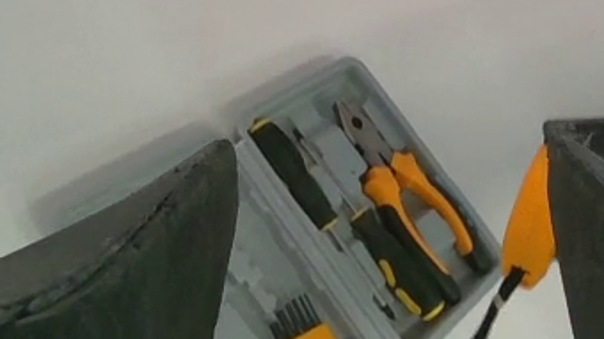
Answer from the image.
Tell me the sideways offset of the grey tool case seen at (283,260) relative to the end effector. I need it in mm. left by 73
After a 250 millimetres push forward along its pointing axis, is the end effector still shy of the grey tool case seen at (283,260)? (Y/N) N.
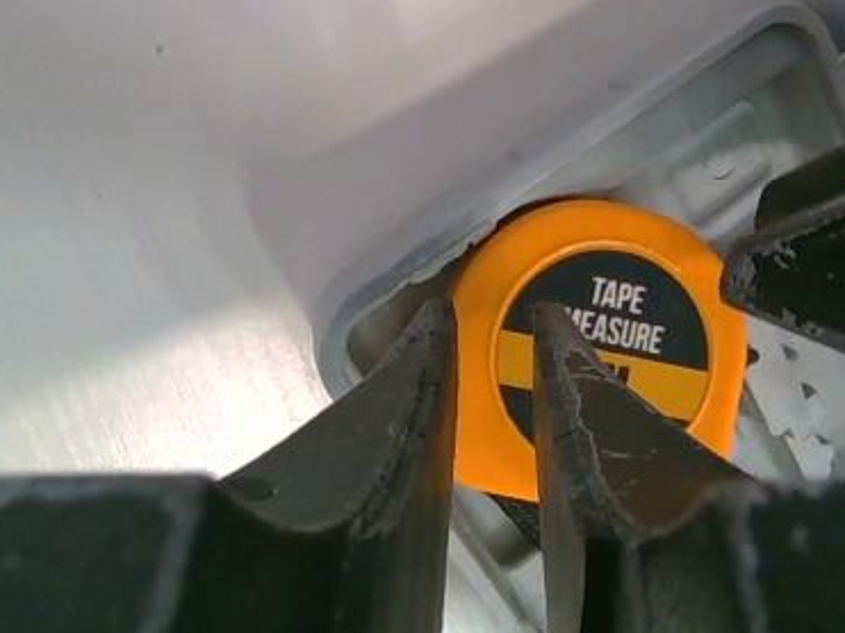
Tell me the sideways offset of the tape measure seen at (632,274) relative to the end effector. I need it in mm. right by 25
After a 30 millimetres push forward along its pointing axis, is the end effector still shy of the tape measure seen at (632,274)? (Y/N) N.
